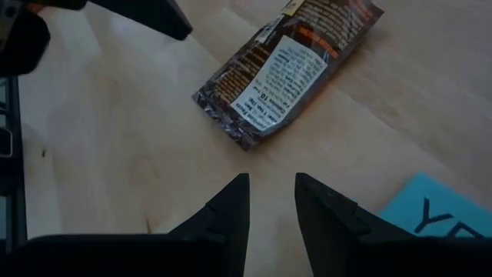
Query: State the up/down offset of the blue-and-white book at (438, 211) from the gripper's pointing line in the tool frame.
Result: 1.1 cm down
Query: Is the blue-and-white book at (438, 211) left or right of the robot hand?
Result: right
